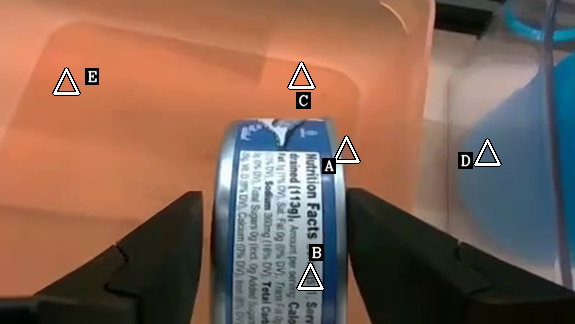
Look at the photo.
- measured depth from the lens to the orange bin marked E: 199mm
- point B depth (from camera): 101mm
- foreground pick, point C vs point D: point D
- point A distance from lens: 201mm
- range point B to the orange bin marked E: 166mm
